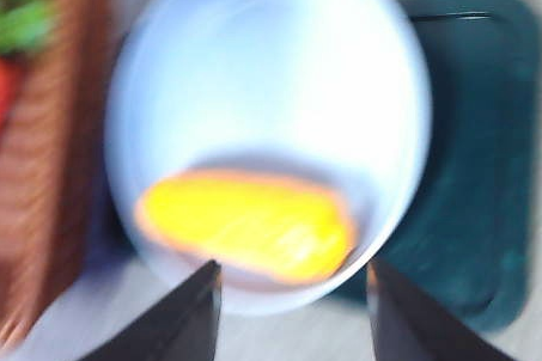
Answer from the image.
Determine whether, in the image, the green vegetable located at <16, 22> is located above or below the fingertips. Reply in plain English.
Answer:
In the image, the green vegetable located at <16, 22> is above the fingertips.
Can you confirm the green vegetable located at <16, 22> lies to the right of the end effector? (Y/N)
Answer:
N
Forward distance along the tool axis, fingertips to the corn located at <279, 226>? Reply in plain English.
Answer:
In the pointing direction, the distance still to close between the jaws and the corn located at <279, 226> is 11.8 cm.
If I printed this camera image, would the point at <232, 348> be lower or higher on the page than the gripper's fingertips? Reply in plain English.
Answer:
The point at <232, 348> is lower in the camera image.
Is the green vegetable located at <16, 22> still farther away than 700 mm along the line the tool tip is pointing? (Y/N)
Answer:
N
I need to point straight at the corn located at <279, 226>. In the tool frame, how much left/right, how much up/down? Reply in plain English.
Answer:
The alignment correction needed for the corn located at <279, 226> in gripper coordinates is 0.7 cm left and 5.4 cm down.
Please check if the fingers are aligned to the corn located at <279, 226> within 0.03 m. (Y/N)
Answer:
N
